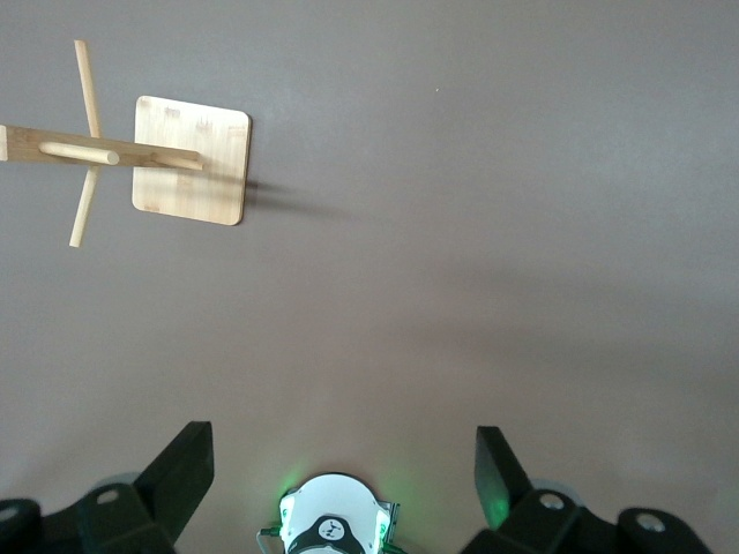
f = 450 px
quick q: pixel <57, 283> farther from cam than pixel <527, 511>? True or false?
True
Work out which of pixel <143, 417> and pixel <449, 187> is closer to the camera.
Pixel <449, 187>
For the log: distance between pixel <651, 316> and pixel <656, 225>?
139 millimeters
In this picture, how far from the camera is pixel <656, 225>?
644 millimeters
Tell me how far into the scene pixel <651, 316> sits, measured from the camera.
674 millimeters
How far is pixel <493, 284> from where the picture was taken?
669 millimeters
